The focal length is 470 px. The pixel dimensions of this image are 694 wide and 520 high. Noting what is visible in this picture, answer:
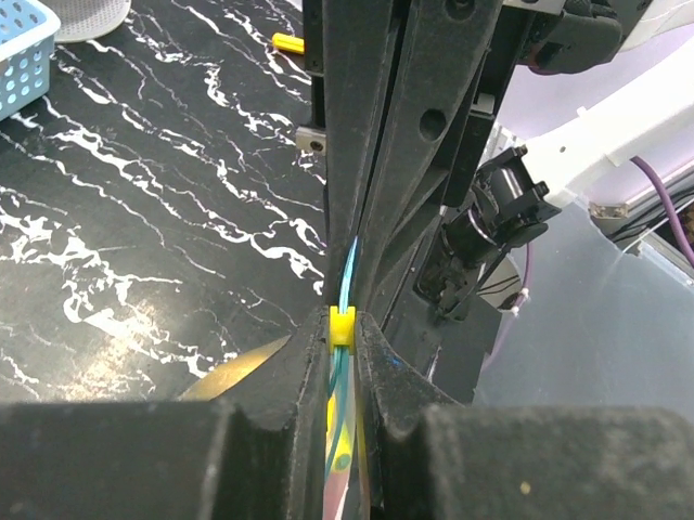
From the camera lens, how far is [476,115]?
16.5 centimetres

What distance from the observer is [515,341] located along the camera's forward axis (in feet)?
1.818

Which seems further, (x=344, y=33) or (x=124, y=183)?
(x=124, y=183)

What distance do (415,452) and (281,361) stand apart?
0.217 feet

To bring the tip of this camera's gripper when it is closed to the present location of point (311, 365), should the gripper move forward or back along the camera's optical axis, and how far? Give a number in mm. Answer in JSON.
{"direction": "back", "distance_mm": 53}

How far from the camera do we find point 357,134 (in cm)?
14.6

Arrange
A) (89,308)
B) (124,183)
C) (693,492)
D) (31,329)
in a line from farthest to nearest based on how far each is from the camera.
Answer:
(124,183), (89,308), (31,329), (693,492)

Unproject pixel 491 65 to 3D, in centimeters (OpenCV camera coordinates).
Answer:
(5.1, -6.8, 16.4)

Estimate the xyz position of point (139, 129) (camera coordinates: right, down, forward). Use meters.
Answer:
(-0.206, -0.130, 0.466)

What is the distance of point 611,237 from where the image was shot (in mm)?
763

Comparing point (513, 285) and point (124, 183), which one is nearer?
point (124, 183)

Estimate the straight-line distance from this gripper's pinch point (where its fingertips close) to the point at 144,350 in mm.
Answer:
277

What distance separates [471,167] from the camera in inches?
7.26

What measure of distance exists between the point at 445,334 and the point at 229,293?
236 millimetres

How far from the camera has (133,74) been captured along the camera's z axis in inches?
19.55

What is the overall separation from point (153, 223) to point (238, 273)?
0.288ft

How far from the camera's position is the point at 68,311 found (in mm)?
359

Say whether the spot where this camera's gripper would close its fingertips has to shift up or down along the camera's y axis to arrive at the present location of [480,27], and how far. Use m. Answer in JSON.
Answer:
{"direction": "up", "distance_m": 0.082}

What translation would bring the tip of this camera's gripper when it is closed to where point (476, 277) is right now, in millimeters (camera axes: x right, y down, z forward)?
(157, 2, 410)

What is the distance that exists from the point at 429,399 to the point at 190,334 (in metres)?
0.348

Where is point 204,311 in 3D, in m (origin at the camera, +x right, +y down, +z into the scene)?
(-0.123, 0.045, 0.407)

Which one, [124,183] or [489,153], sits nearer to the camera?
[124,183]

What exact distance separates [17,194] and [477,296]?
47.2 centimetres

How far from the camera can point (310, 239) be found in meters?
0.494

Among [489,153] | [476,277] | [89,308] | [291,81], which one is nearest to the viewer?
[89,308]

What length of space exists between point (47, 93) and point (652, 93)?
54.5cm

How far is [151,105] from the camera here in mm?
486
